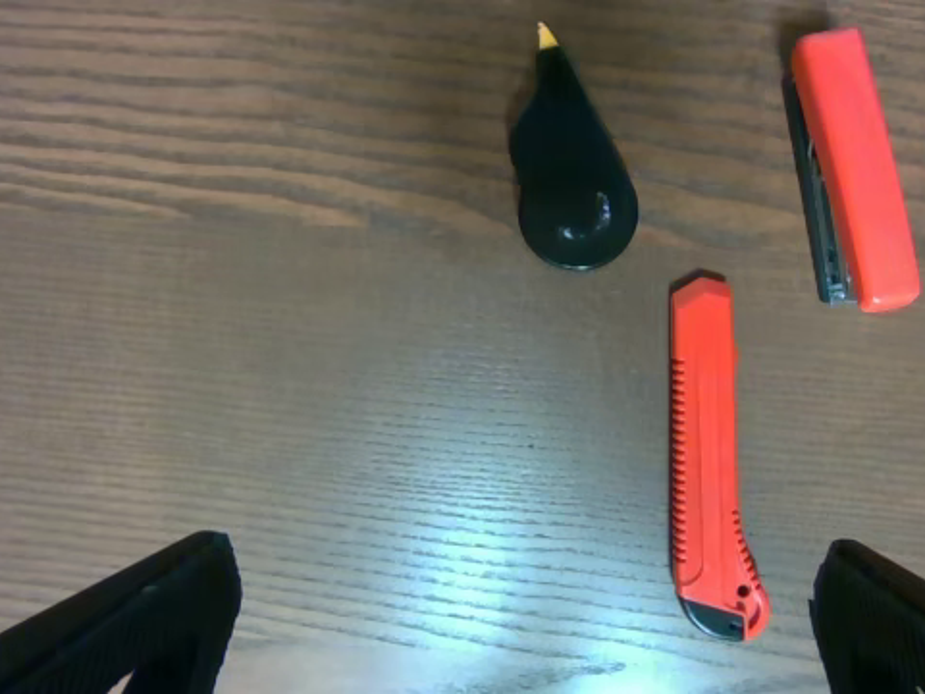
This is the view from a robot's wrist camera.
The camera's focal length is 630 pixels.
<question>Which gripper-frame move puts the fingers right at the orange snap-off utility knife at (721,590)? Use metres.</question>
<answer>right 0.081, then down 0.128, then forward 0.113</answer>
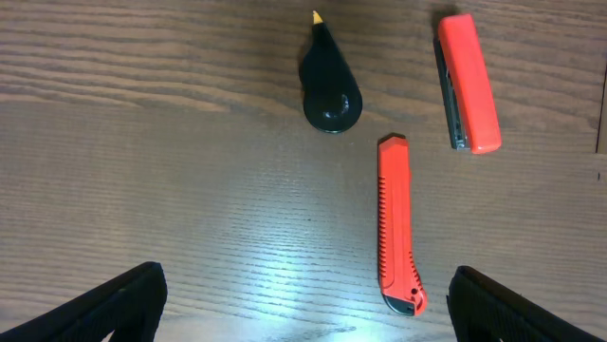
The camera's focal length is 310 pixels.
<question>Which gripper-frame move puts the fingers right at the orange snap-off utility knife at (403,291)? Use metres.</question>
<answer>right 0.081, then down 0.128, then forward 0.113</answer>
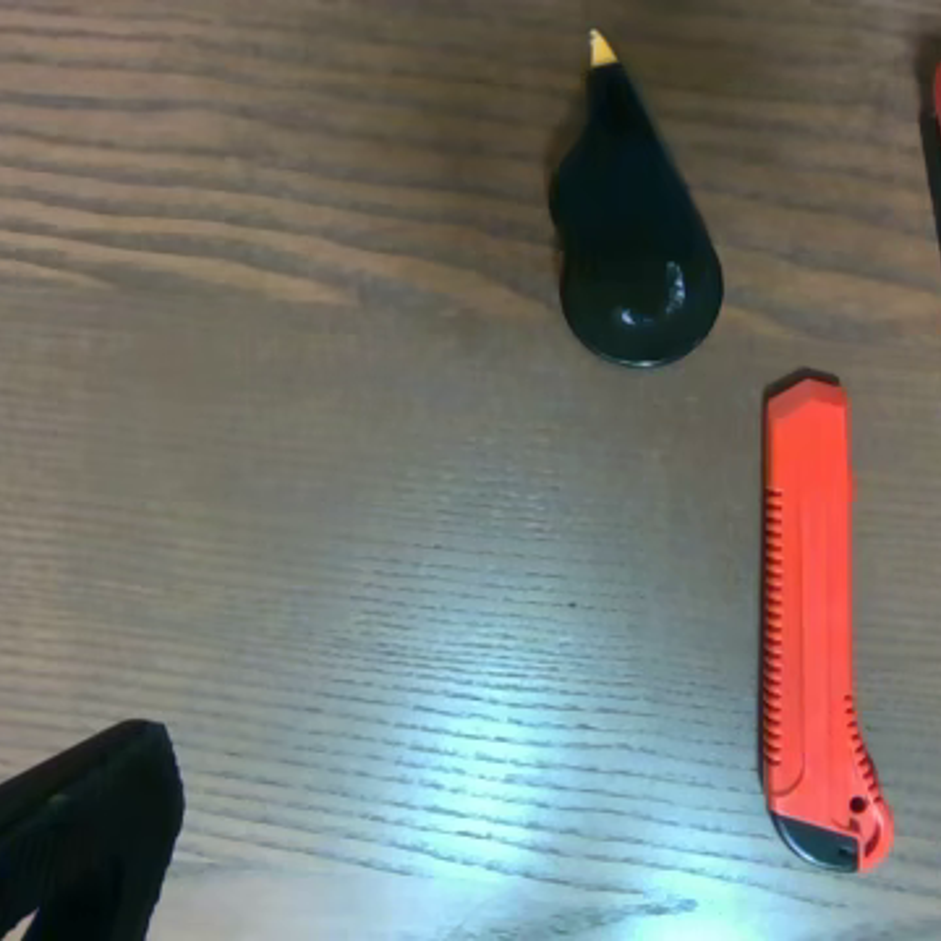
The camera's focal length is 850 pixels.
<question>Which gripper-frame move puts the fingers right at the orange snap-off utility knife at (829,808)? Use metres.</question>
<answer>right 0.080, then down 0.130, then forward 0.113</answer>
